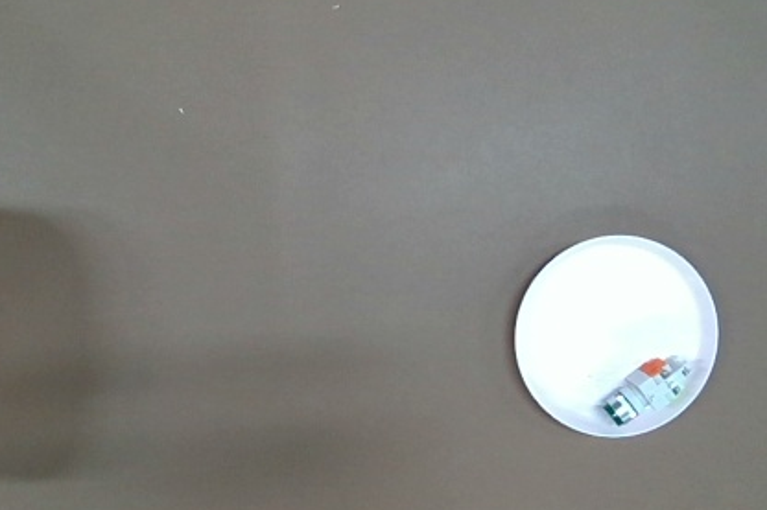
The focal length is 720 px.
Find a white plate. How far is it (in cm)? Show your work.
Pixel: (618, 301)
Endpoints: (515, 336), (718, 336)
Span in pixels = 718 − 515 = 203 px
Actual span ≈ 18.3 cm
Distance from the camera = focal length × actual span / span in pixels = 720 × 18.3 / 203 = 64.9 cm
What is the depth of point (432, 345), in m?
0.663
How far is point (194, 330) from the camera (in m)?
0.663
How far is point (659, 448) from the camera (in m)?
0.669
